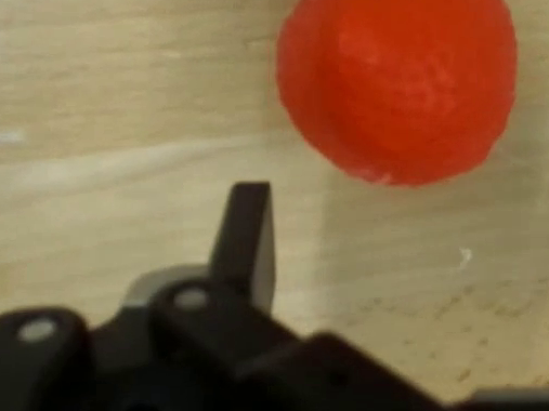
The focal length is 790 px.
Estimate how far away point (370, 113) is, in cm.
13.6
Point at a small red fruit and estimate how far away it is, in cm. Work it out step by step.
Pixel: (394, 60)
Edges: (277, 50), (516, 71)
Size in pixels = √((516 - 277)² + (71 - 50)²) = 240 px
True size ≈ 4.4 cm
Depth = focal length · true size / size in pixels = 790 · 4.4 / 240 = 14.5 cm
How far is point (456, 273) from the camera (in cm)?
17.8
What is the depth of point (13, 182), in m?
0.174
